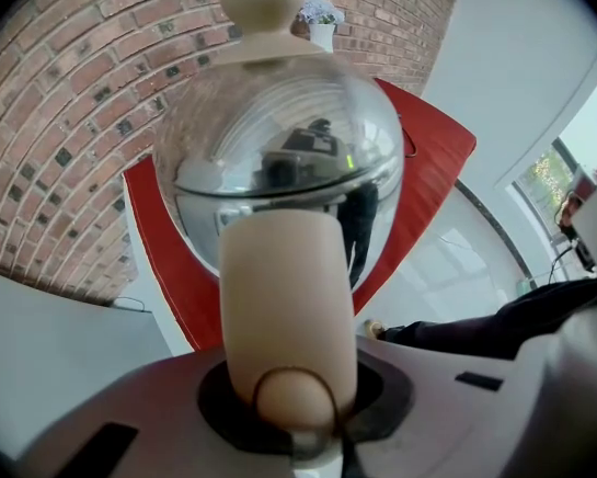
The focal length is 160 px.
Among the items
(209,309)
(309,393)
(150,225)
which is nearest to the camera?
(309,393)

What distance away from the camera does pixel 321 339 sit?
5.7 centimetres

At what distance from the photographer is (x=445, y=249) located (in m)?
1.004

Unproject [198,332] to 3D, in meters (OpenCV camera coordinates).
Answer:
(-0.135, 0.126, 0.185)

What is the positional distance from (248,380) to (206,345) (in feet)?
0.583

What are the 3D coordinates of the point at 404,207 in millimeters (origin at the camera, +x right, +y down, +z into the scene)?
(194, -58, 271)

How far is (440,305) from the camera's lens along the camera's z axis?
906mm

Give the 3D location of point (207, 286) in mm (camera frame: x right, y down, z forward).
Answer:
(-129, 67, 212)

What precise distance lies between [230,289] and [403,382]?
0.264 ft

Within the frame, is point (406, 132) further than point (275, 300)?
Yes

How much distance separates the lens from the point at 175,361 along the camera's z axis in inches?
2.46

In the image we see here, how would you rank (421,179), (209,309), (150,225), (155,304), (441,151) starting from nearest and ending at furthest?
(209,309) < (150,225) < (421,179) < (441,151) < (155,304)

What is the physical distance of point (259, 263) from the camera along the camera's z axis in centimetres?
6.4

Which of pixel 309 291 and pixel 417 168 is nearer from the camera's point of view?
pixel 309 291

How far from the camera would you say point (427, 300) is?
923mm

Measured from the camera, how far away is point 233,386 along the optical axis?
0.059 m

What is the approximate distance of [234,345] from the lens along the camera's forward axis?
6.0cm

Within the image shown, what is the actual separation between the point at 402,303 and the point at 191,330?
1140 millimetres

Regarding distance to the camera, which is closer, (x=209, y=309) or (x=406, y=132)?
(x=209, y=309)

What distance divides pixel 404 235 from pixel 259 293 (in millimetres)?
269

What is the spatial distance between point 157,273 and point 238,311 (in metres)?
0.259

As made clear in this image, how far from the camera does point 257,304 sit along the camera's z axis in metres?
0.060

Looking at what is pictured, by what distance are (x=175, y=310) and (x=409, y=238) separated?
1.247 ft
